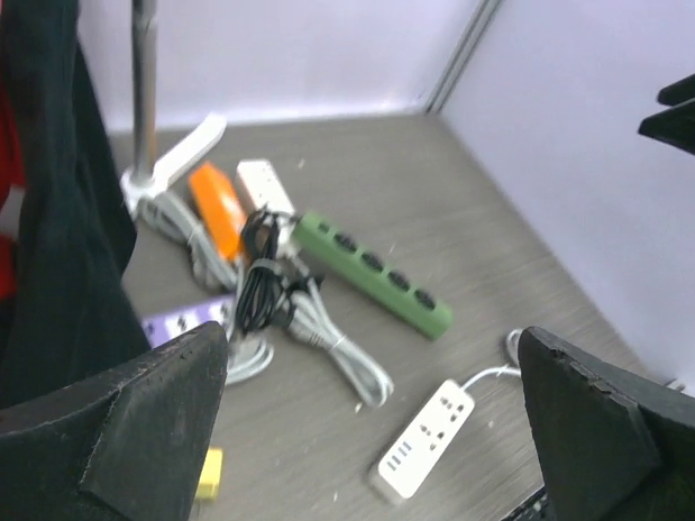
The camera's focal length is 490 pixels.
Along where the gripper points, the separation between its tips and the white power strip at column 404, row 466 is 9.6 centimetres.
The left-right offset of the white power strip at column 404, row 466 with respect to the end effector is 3.0 centimetres right.
